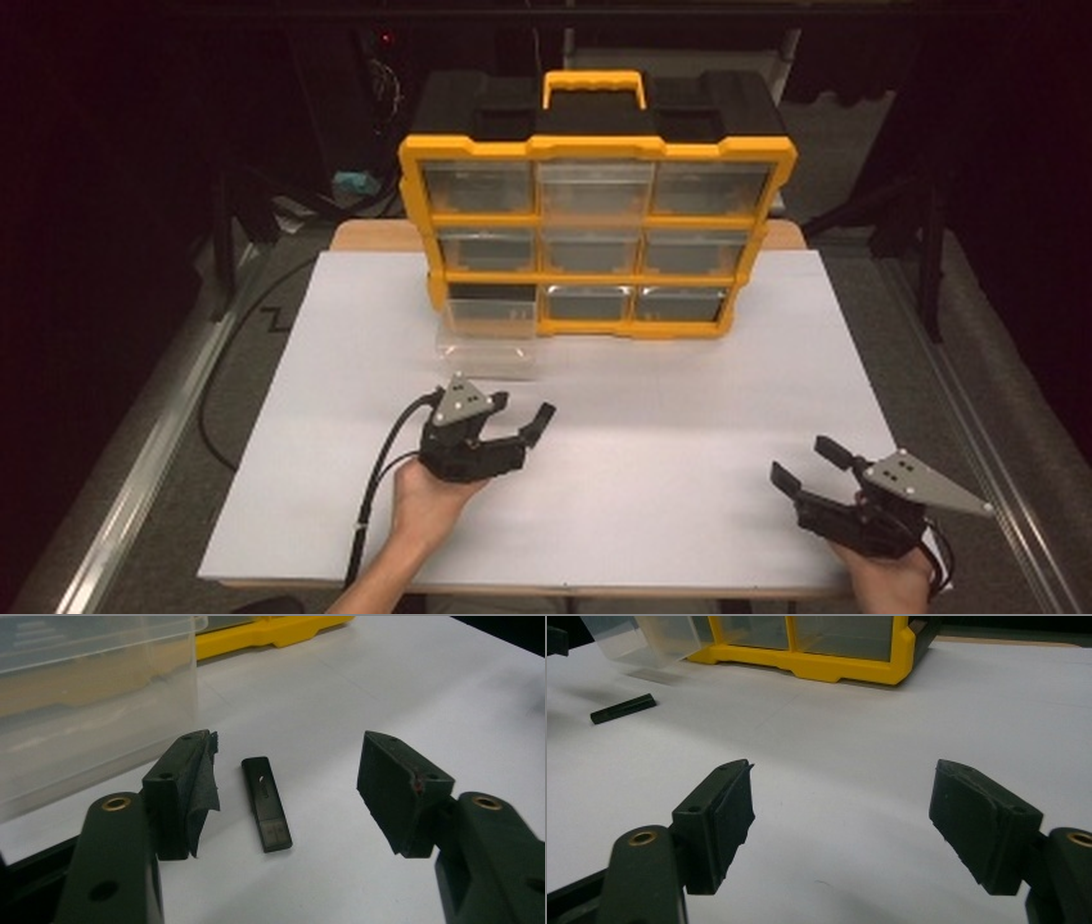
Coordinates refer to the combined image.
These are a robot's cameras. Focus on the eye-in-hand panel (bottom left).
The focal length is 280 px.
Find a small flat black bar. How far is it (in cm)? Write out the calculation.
Location: (266, 805)
Edges: (251, 808), (279, 800)
Size in the image = √((279 - 251)² + (808 - 800)²) = 29 px
True size ≈ 1.7 cm
Distance = focal length · true size / size in the image = 280 · 1.7 / 29 = 16.4 cm
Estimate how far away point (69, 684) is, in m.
0.110
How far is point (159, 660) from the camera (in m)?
0.126
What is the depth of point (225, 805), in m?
0.167
